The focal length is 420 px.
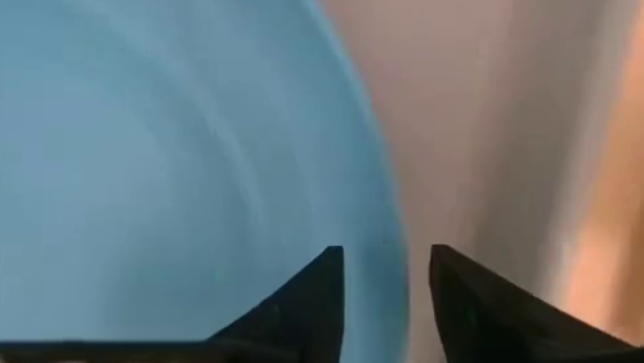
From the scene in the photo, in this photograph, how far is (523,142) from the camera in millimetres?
134

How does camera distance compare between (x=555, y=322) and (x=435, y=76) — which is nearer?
(x=555, y=322)

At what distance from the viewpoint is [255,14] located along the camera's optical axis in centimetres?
12.2

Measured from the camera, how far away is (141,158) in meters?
0.128

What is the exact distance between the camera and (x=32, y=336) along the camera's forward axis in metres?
0.126

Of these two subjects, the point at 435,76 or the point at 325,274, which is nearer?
the point at 325,274

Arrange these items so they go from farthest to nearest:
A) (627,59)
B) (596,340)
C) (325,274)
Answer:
(627,59)
(325,274)
(596,340)

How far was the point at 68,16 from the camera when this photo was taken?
12.5 centimetres

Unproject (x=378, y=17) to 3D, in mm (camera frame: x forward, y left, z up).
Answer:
(131, -18, 51)

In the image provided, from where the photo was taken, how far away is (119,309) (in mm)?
127

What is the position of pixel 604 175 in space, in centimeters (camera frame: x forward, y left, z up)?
(14.1, -10.1, 0.2)

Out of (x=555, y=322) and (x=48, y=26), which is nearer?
(x=555, y=322)

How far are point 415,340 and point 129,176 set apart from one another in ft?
0.329

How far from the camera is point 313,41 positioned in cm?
12.2

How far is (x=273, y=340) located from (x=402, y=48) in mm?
102

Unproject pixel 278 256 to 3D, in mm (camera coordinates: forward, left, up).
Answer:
(128, 13, -23)

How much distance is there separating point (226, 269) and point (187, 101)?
0.052 meters

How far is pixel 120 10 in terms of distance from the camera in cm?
12.5

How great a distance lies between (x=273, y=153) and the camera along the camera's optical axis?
127 mm

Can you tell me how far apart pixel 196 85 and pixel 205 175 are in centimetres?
2.7

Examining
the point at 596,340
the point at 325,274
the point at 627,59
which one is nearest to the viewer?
the point at 596,340

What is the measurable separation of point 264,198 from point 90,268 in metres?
0.054

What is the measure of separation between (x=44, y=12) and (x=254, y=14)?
0.059 metres
